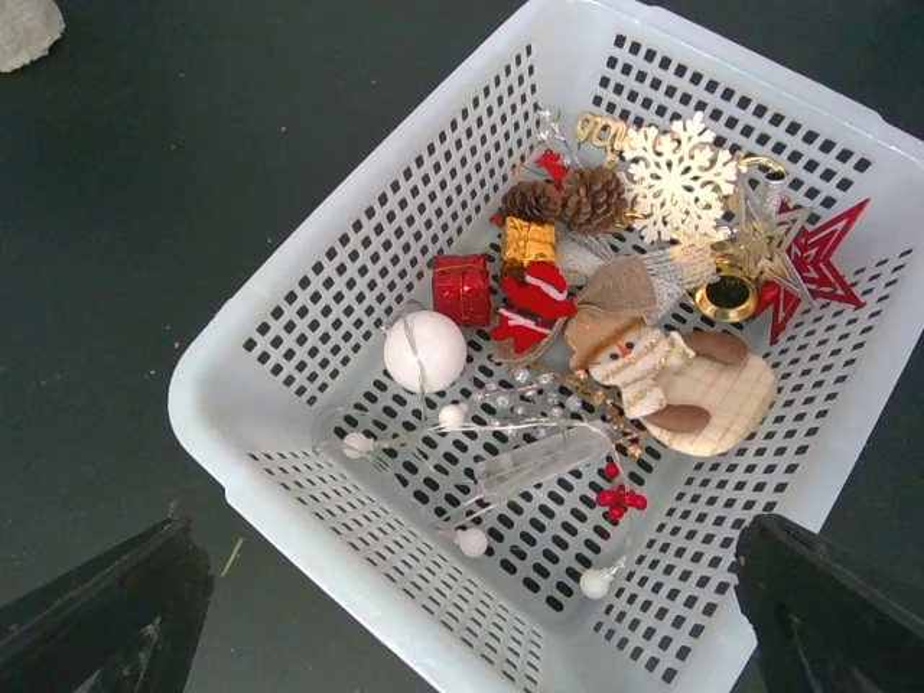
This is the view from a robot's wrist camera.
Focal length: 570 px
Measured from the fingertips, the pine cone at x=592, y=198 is 0.30 m away.
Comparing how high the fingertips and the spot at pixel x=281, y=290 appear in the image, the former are lower.
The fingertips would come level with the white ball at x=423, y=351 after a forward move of 0.21 m.
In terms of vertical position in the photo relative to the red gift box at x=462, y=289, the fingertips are further down.
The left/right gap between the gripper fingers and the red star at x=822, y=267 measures 0.20 m to the right.
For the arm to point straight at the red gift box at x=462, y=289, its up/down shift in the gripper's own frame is 0.04 m down.
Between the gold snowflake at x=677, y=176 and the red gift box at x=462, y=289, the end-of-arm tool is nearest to the red gift box.
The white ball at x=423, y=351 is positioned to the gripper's left.
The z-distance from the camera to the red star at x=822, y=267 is 0.32 m.
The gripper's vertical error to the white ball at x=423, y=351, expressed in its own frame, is 0.07 m down.
